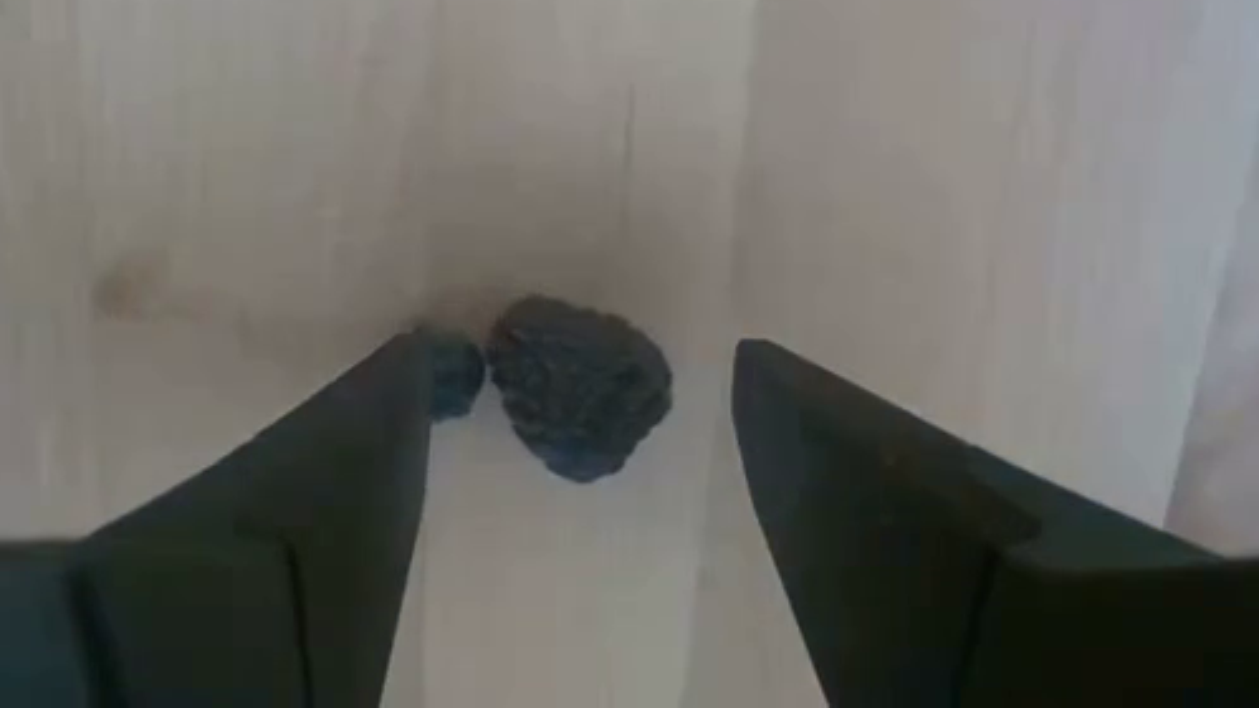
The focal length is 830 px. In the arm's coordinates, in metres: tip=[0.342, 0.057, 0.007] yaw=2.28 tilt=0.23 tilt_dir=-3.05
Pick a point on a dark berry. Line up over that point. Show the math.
Dark berry: pixel (580, 385)
Going straight down, the gripper lands at: (576, 369)
Error right in the picture ≈ 0.001 m
Error up in the picture ≈ -0.002 m
Picture right, in the arm's axes = (cos(yaw), sin(yaw)) = (cos(2.28), sin(2.28)) = (-0.651, 0.759)
Picture up, in the arm's axes = (-sin(yaw), cos(yaw)) = (-0.759, -0.651)
Move = error right × picture right + error up × picture up = 0.001 × (-0.651, 0.759) + (-0.002) × (-0.759, -0.651) = (0.001, 0.002) m
Goal = tip + move = (0.342, 0.057) + (0.001, 0.002) = (0.343, 0.059) m
Length of the move = √(0.001² + 0.002²) = 0.002 m
Lined up before the move (within 0.02 m)? 0.002 < 0.02, so yes
